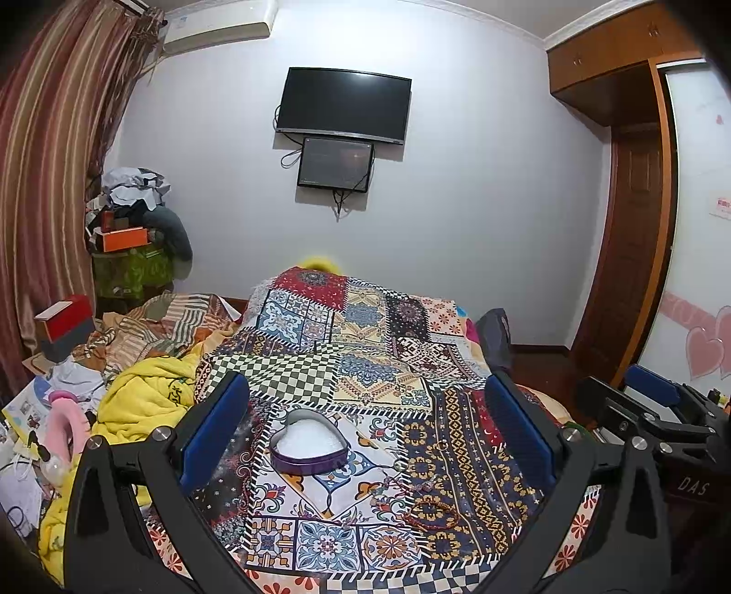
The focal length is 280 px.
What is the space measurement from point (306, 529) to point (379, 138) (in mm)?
1605

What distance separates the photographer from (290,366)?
0.483m

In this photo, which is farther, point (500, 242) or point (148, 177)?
point (500, 242)

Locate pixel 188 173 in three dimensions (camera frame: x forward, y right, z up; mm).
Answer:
(1398, -1130, 764)

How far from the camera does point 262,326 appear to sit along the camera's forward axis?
0.696 m

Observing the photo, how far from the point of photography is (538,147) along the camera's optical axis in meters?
1.457

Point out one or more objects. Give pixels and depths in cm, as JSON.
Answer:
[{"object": "heart-shaped box", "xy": [307, 447], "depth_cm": 31.9}]

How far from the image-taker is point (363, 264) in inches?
65.97

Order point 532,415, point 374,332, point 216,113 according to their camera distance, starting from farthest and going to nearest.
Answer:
point 216,113
point 374,332
point 532,415

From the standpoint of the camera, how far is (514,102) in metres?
1.353

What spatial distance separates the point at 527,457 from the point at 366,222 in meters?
1.595

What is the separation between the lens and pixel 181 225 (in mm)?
1399

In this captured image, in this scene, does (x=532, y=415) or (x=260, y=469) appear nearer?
(x=532, y=415)

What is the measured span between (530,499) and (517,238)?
68.65 inches

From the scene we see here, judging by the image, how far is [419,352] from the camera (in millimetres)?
801

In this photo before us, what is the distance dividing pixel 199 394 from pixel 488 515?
0.517 meters

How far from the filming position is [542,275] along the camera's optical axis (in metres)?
1.755

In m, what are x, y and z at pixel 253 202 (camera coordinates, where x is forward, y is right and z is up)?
(1.506, -0.672, 0.546)
